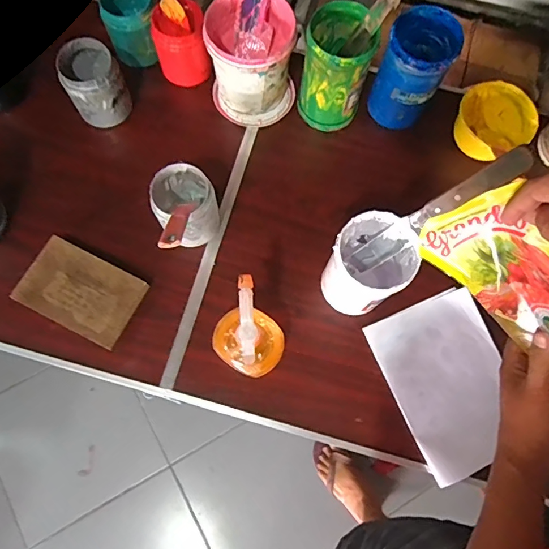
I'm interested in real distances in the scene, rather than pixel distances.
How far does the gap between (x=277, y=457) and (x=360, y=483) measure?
0.732ft

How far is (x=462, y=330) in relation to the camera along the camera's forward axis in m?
0.635

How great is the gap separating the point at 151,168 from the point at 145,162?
15 millimetres

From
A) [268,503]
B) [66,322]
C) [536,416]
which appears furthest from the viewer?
[268,503]

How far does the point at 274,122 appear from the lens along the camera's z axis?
69.5cm

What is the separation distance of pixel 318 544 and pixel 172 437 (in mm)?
458

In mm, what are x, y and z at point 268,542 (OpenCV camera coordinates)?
(-15, 682, 1123)

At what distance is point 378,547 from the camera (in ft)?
2.279

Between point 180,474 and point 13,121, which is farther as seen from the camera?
point 180,474

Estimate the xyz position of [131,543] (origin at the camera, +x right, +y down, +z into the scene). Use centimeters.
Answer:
(-37.6, 70.7, 116.3)

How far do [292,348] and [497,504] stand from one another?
1.005ft

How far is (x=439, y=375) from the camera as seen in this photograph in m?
0.608

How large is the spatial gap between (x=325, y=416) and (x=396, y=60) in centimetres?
48.3

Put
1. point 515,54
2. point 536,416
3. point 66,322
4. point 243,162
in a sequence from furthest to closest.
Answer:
point 515,54 > point 243,162 > point 66,322 > point 536,416

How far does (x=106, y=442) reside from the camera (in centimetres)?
121.1

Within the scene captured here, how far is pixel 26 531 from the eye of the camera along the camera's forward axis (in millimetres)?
1125

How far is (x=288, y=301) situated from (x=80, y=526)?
3.156 ft

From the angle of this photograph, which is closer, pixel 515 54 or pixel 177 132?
pixel 177 132

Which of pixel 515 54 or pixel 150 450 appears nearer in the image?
pixel 150 450

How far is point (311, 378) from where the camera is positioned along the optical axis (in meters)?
0.602

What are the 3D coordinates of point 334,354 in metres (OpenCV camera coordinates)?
(0.083, 0.111, 0.611)

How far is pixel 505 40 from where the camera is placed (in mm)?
1420

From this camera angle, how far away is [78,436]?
1.192 metres
